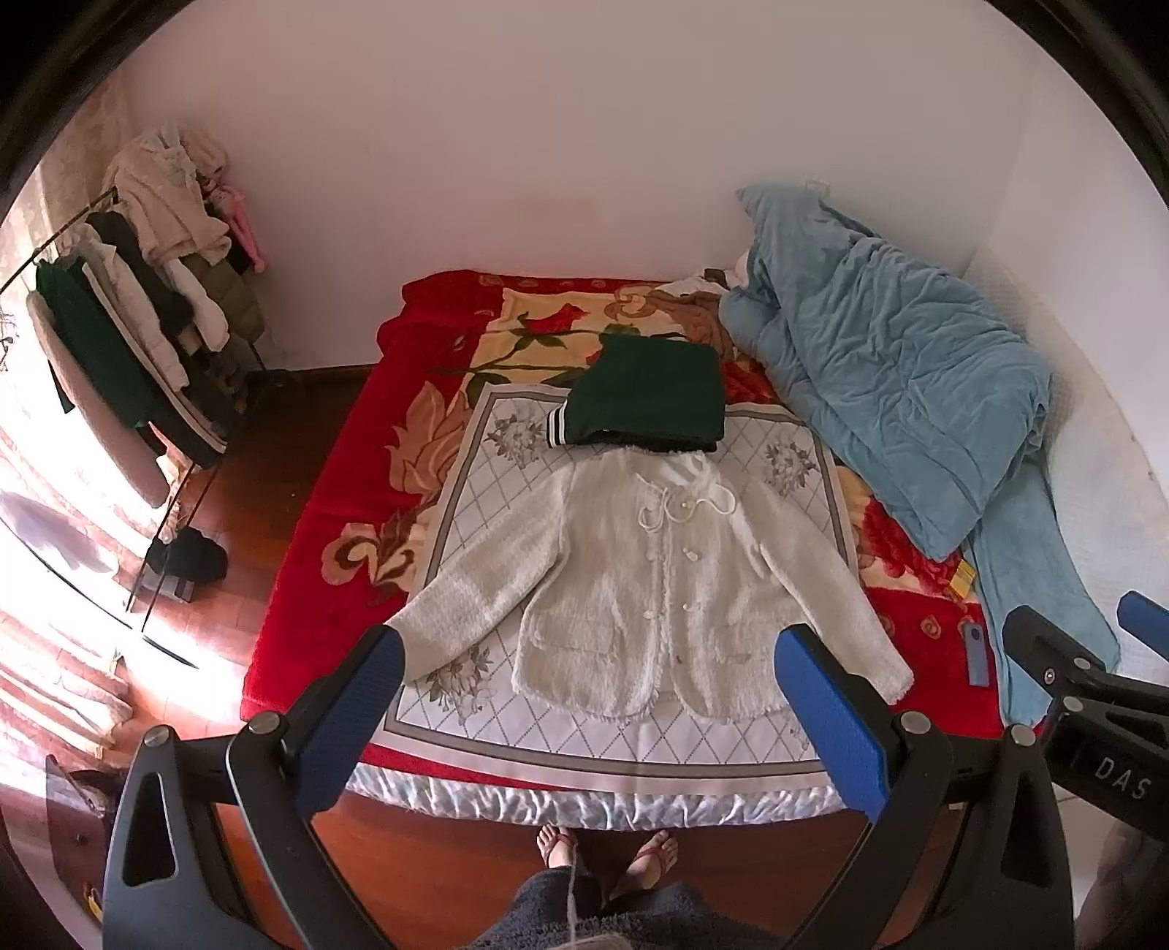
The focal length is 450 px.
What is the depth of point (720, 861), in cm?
80.0
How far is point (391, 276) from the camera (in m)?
1.37
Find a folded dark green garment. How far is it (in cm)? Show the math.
Location: (651, 395)
Opposite edges: (572, 389), (723, 396)
Size in pixels = sqrt((723 - 572)^2 + (396 - 389)^2) = 151 px
Physical size ≈ 31.9 cm
Depth = focal length * physical size / size in pixels = 450 * 31.9 / 151 = 95.1 cm
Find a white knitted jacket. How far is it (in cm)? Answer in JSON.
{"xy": [644, 578], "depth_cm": 77.6}
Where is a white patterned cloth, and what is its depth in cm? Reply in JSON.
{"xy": [468, 454], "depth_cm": 94.4}
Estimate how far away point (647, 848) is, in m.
0.83
